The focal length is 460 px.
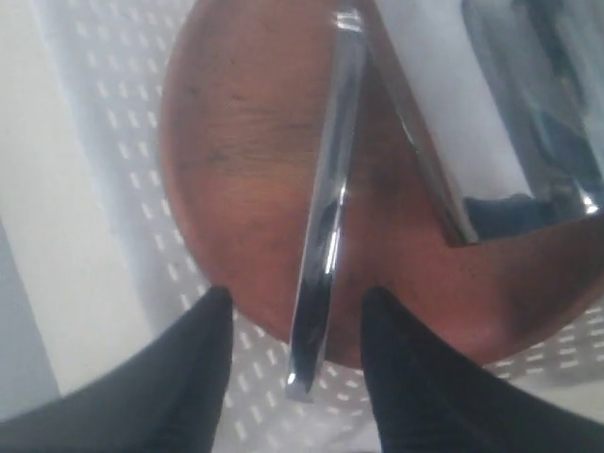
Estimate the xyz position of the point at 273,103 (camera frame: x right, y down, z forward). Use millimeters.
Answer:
(-9, -33, 148)

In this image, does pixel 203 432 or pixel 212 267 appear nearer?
pixel 203 432

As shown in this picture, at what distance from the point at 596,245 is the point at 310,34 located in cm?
9.8

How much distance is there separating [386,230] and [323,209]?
0.77 inches

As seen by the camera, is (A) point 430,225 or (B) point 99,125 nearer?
(A) point 430,225

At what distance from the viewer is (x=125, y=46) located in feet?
0.82

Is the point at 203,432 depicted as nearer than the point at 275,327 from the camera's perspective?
Yes

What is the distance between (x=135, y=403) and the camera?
6.3 centimetres

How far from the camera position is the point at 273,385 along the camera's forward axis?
240 millimetres

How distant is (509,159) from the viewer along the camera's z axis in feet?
0.30

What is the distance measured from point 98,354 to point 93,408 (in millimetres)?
280

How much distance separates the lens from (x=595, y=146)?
84 millimetres

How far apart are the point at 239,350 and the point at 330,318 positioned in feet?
0.40

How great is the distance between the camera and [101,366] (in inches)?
12.04

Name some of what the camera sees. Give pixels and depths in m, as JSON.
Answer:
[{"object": "plate", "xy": [237, 189], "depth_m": 0.148}, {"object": "knife", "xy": [326, 245], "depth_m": 0.139}]

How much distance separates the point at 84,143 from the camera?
27.9 cm

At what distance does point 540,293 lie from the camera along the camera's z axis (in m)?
0.12

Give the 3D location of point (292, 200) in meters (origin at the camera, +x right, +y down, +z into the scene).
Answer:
(-0.003, -0.002, 0.146)
